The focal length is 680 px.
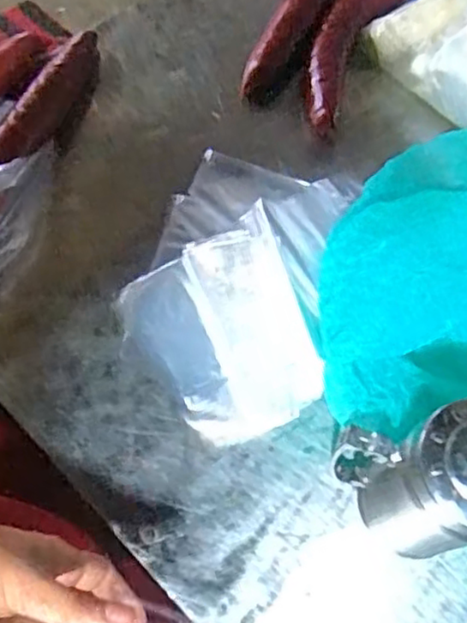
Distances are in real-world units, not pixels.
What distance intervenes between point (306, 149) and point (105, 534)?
38.9cm

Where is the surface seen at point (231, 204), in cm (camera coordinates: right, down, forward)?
(-0.2, -9.5, 59.9)

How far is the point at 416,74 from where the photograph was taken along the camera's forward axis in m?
0.66

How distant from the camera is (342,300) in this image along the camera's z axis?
549 mm

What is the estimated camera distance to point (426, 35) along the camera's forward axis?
65.3 cm

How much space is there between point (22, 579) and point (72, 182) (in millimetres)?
351

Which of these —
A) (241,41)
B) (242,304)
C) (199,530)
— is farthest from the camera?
(241,41)

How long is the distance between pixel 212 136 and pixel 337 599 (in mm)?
413

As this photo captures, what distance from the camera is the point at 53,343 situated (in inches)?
21.25

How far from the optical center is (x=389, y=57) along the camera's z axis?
26.71 inches

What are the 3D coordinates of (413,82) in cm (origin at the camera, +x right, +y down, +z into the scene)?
(18.0, -22.9, 67.4)

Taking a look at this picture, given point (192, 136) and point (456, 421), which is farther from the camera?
point (192, 136)

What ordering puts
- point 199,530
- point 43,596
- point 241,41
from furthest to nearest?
point 241,41, point 199,530, point 43,596

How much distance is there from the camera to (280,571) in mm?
485

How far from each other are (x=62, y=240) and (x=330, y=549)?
0.33 metres

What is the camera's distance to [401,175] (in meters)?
0.57

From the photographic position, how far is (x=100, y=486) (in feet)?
1.65

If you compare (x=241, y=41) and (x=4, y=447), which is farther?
(x=241, y=41)

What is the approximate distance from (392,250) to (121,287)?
0.22m

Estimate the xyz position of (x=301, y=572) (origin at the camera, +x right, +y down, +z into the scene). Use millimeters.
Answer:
(48, 184, 487)

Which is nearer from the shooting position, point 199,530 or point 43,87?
point 199,530

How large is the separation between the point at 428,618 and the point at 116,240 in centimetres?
37.9

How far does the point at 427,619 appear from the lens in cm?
48.3
